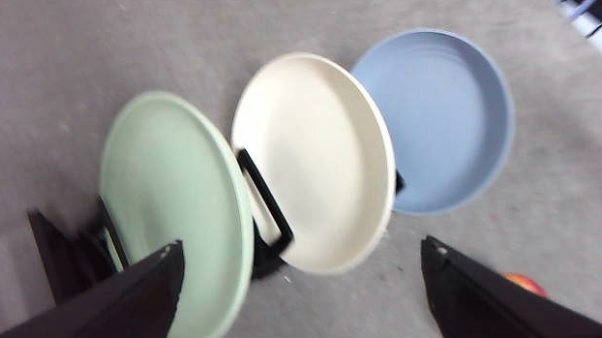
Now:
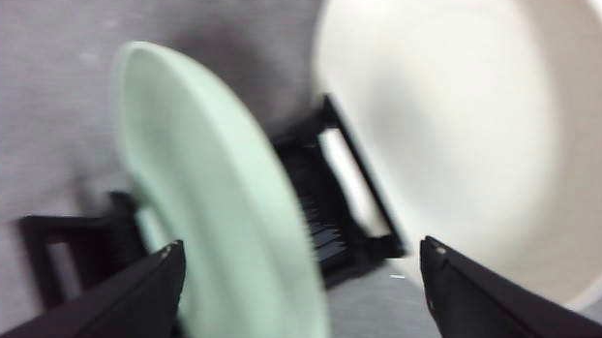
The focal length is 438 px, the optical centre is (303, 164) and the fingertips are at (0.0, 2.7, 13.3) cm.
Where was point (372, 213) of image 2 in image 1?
[269, 228]
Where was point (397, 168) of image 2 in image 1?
[284, 197]
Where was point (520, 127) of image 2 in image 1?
[345, 161]
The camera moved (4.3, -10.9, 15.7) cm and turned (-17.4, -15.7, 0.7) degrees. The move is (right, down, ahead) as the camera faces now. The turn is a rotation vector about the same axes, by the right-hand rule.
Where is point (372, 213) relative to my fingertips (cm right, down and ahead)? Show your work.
In image 1: (269, 228)
Lens distortion: small
With the camera's turn undone = (269, 228) rotated by (17.4, 15.7, -0.7) degrees = (391, 93)
Parallax in y = 93 - 213 = -120 px
Pixels from centre = 93 - 164 = -71 px
Depth = (focal length · move down - pixels from centre · move ahead) / parallax = (438 · (-10.9) - (-71) · 15.7) / (-120) = (-4774.2 - (-1114.7)) / (-120) = -3659.5 / (-120) = 30.5 cm
Right of the camera = (x - centre x) · depth / focal length = (372 - 303) · 30.5 / 438 = 4.8 cm
Down from the camera = (y - centre y) · depth / focal length = (213 - 164) · 30.5 / 438 = 3.4 cm
From the fingertips = (right, down, depth) - fingertips = (4.8, 3.4, 30.5) - (0.0, 2.7, 13.3) = (4.8, 0.7, 17.2) cm
Is that point where the fingertips would close? no
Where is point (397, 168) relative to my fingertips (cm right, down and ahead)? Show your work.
In image 1: (284, 197)
Lens distortion: small
With the camera's turn undone = (284, 197) rotated by (17.4, 15.7, -0.7) degrees = (407, 60)
Parallax in y = 60 - 168 = -108 px
Pixels from centre = 60 - 164 = -104 px
Depth = (focal length · move down - pixels from centre · move ahead) / parallax = (438 · (-10.9) - (-104) · 15.7) / (-108) = (-4774.2 - (-1632.8)) / (-108) = -3141.4 / (-108) = 29.1 cm
Right of the camera = (x - centre x) · depth / focal length = (397 - 303) · 29.1 / 438 = 6.2 cm
Down from the camera = (y - centre y) · depth / focal length = (168 - 164) · 29.1 / 438 = 0.3 cm
From the fingertips = (right, down, depth) - fingertips = (6.2, 0.3, 29.1) - (0.0, 2.7, 13.3) = (6.2, -2.4, 15.8) cm
Is that point where the fingertips would close? no
